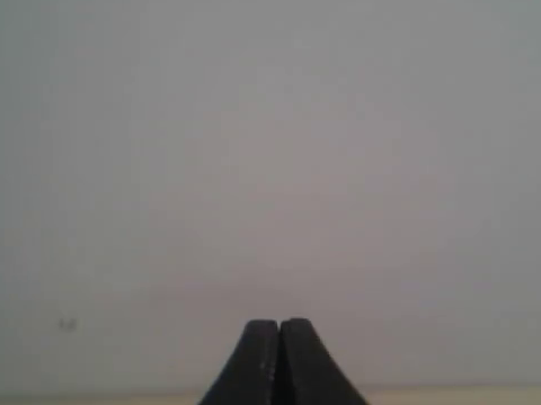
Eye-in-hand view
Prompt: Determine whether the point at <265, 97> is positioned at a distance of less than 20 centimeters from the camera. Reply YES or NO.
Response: NO

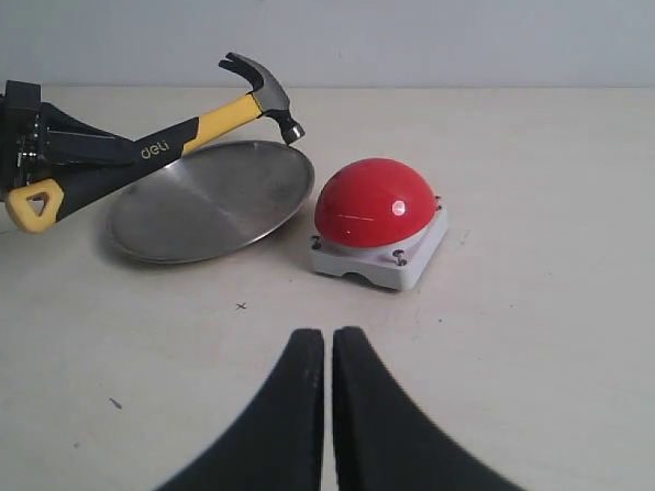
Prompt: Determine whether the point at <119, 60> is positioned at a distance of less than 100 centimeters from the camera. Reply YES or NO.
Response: YES

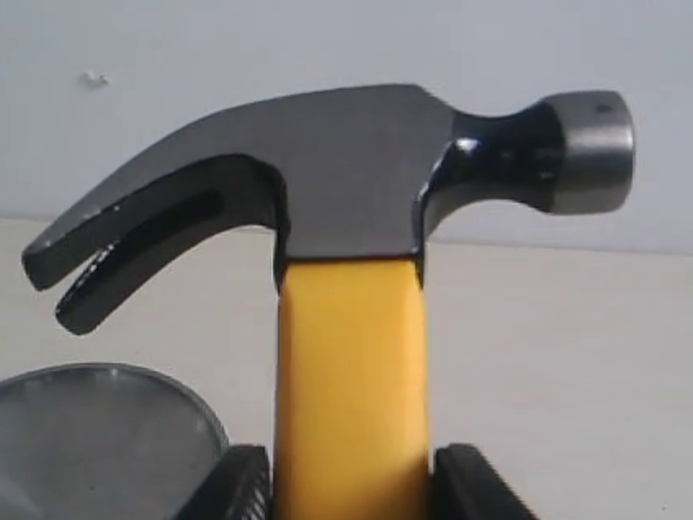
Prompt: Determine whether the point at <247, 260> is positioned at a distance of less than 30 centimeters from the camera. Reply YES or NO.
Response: NO

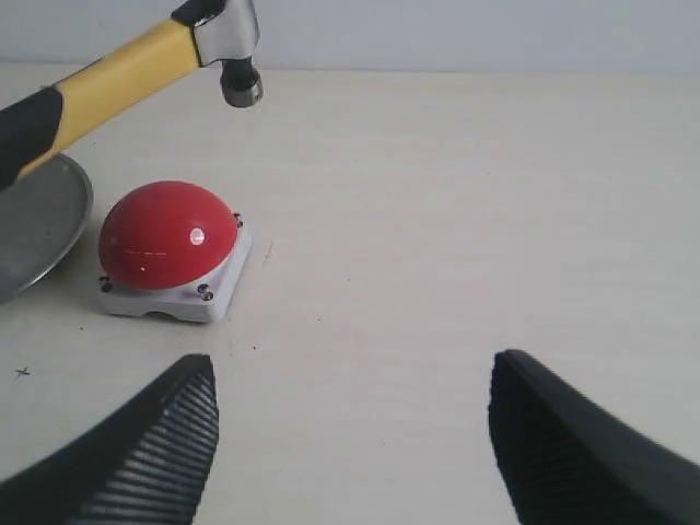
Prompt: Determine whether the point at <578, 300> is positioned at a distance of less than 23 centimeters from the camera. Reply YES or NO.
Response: NO

